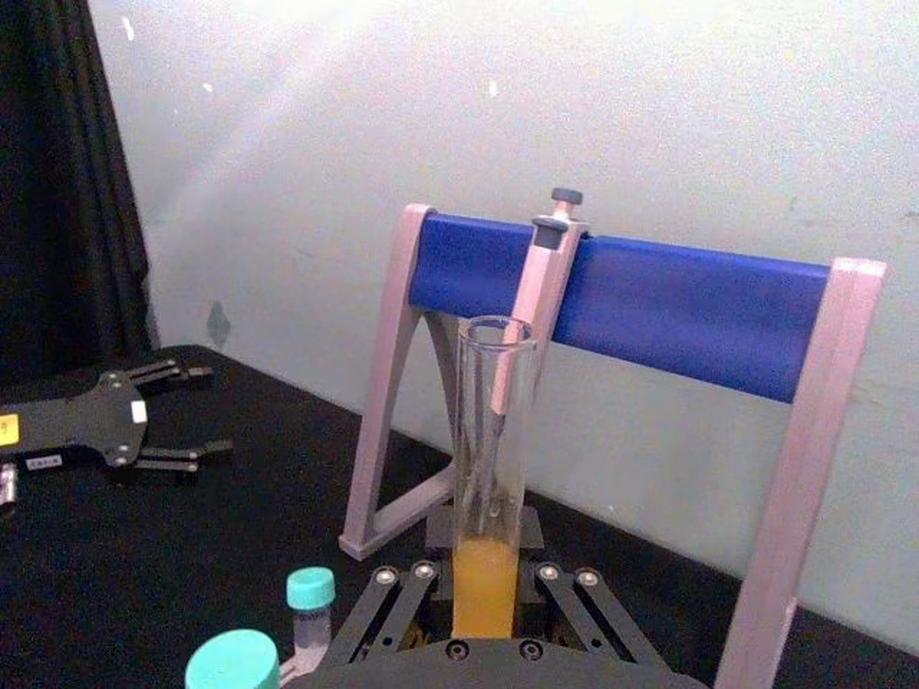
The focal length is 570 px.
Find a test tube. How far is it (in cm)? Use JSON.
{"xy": [496, 362], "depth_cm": 11.2}
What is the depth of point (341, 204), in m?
0.62
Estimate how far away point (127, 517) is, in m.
0.49
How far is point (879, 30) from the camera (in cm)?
31.3
